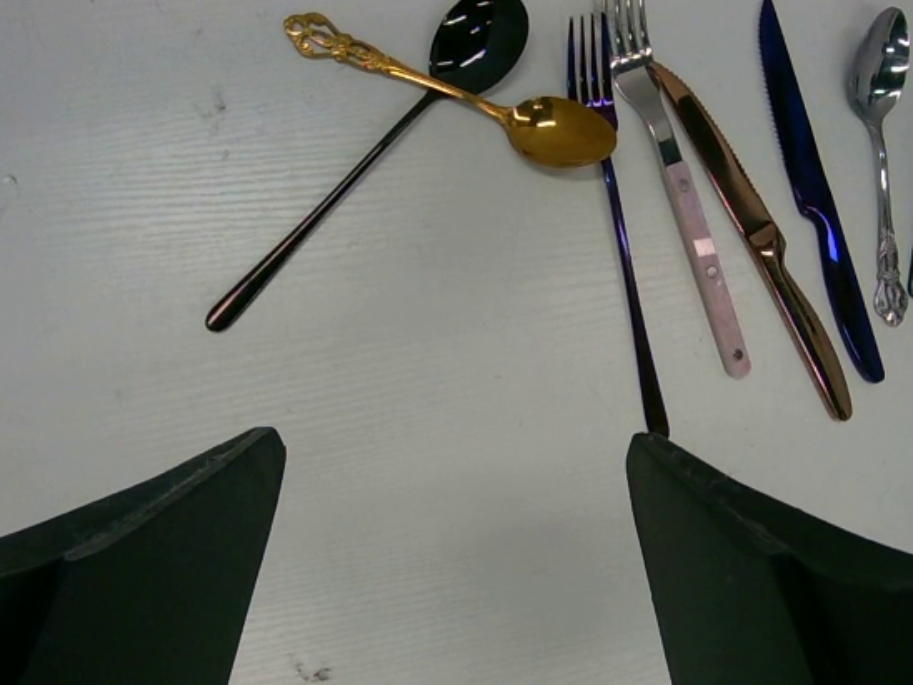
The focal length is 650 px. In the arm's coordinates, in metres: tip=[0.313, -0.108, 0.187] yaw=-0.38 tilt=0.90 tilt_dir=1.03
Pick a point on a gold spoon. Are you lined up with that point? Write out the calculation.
Gold spoon: at (553, 130)
Spot straight below the gripper: (400, 407)
Gap right in the image ~ 0.070 m
Gap up in the image ~ 0.130 m
Image right, in the arm's axes = (cos(yaw), sin(yaw)) = (cos(-0.38), sin(-0.38)) = (0.929, -0.371)
Image up, in the arm's axes = (-sin(yaw), cos(yaw)) = (0.371, 0.929)
Move = gap right * image right + gap up * image up = 0.070 * (0.929, -0.371) + 0.130 * (0.371, 0.929) = (0.113, 0.095) m
New position = tip + move = (0.313, -0.108) + (0.113, 0.095) = (0.426, -0.013) m
Length of the move = sqrt(0.113**2 + 0.095**2) = 0.148 m
Lined up (within 0.02 m)? 0.148 >= 0.02, so no
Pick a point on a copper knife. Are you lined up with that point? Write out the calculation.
Copper knife: at (748, 214)
Spot straight below the gripper: (400, 407)
Gap right in the image ~ 0.180 m
Gap up in the image ~ 0.099 m
Image right, in the arm's axes = (cos(yaw), sin(yaw)) = (cos(-0.38), sin(-0.38)) = (0.929, -0.371)
Image up, in the arm's axes = (-sin(yaw), cos(yaw)) = (0.371, 0.929)
Move = gap right * image right + gap up * image up = 0.180 * (0.929, -0.371) + 0.099 * (0.371, 0.929) = (0.204, 0.025) m
New position = tip + move = (0.313, -0.108) + (0.204, 0.025) = (0.517, -0.083) m
Length of the move = sqrt(0.204**2 + 0.025**2) = 0.206 m
Lined up (within 0.02 m)? 0.206 >= 0.02, so no
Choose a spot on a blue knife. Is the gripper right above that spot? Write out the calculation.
Blue knife: at (805, 169)
Spot straight below the gripper: (400, 407)
Gap right in the image ~ 0.212 m
Gap up in the image ~ 0.124 m
Image right, in the arm's axes = (cos(yaw), sin(yaw)) = (cos(-0.38), sin(-0.38)) = (0.929, -0.371)
Image up, in the arm's axes = (-sin(yaw), cos(yaw)) = (0.371, 0.929)
Move = gap right * image right + gap up * image up = 0.212 * (0.929, -0.371) + 0.124 * (0.371, 0.929) = (0.243, 0.037) m
New position = tip + move = (0.313, -0.108) + (0.243, 0.037) = (0.556, -0.071) m
Length of the move = sqrt(0.243**2 + 0.037**2) = 0.246 m
Lined up (within 0.02 m)? 0.246 >= 0.02, so no
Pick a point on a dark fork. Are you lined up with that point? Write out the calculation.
Dark fork: at (590, 85)
Spot straight below the gripper: (400, 407)
Gap right in the image ~ 0.092 m
Gap up in the image ~ 0.158 m
Image right, in the arm's axes = (cos(yaw), sin(yaw)) = (cos(-0.38), sin(-0.38)) = (0.929, -0.371)
Image up, in the arm's axes = (-sin(yaw), cos(yaw)) = (0.371, 0.929)
Move = gap right * image right + gap up * image up = 0.092 * (0.929, -0.371) + 0.158 * (0.371, 0.929) = (0.144, 0.113) m
New position = tip + move = (0.313, -0.108) + (0.144, 0.113) = (0.457, 0.005) m
Length of the move = sqrt(0.144**2 + 0.113**2) = 0.183 m
Lined up (within 0.02 m)? 0.183 >= 0.02, so no
